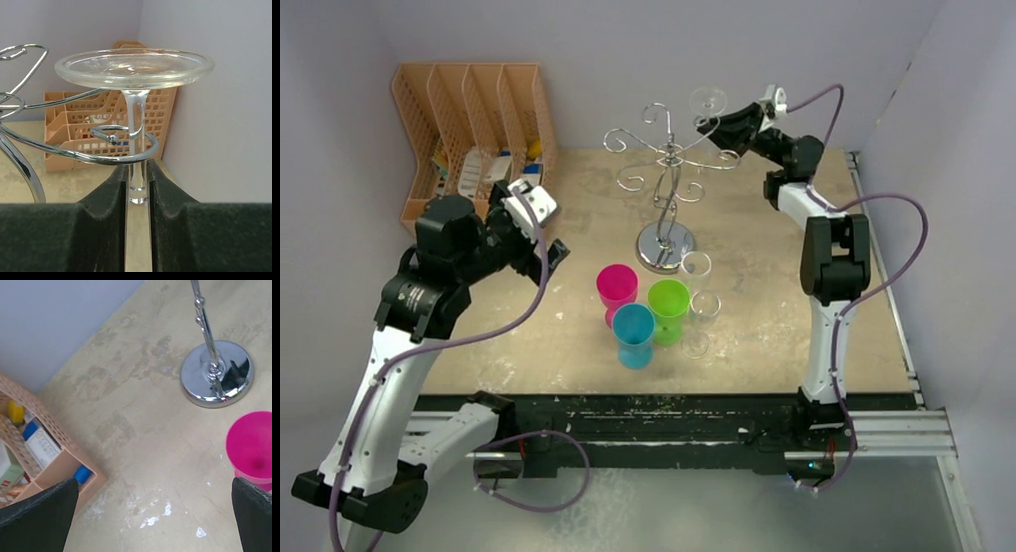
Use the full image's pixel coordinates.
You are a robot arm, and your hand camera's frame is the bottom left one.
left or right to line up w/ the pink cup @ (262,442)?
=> The pink cup @ (262,442)? right.
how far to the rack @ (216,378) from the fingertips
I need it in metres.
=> 0.399 m.
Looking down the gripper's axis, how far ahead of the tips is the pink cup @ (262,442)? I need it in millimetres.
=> 165 mm along the approach axis.
